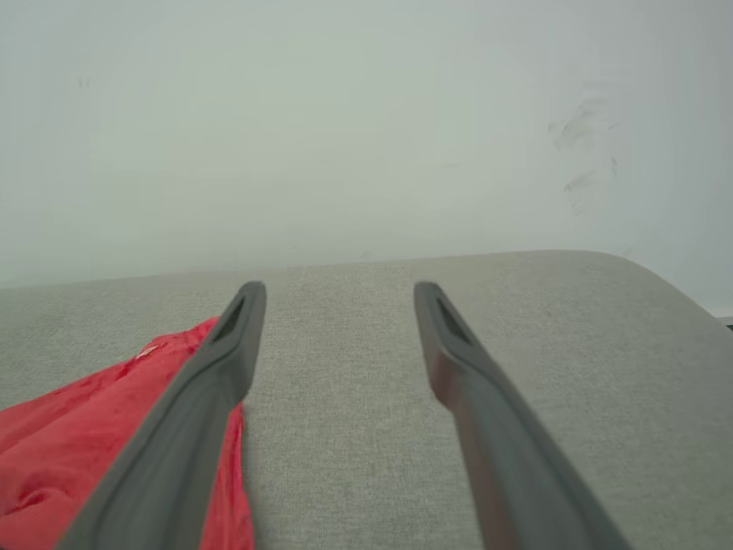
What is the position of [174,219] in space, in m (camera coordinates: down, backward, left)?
(-0.098, -0.636, 0.340)

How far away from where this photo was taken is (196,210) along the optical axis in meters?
0.629

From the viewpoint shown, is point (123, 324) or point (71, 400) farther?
point (123, 324)

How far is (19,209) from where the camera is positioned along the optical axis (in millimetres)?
618

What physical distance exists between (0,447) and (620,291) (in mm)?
551

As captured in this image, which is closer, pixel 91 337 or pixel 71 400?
pixel 71 400

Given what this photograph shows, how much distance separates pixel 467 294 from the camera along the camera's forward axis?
399 mm

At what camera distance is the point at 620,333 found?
0.342 metres

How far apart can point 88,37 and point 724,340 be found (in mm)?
824

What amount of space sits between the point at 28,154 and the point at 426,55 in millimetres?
659

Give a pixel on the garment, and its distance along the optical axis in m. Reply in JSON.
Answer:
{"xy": [75, 452], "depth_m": 0.203}

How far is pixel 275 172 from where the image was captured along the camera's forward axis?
23.62 inches

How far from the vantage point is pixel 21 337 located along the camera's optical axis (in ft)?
1.205

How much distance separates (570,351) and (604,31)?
1.529 ft

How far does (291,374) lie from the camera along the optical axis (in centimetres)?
30.5

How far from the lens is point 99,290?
46.2 centimetres

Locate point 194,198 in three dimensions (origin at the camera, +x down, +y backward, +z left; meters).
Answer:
(-0.132, -0.617, 0.294)

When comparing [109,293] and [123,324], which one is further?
[109,293]
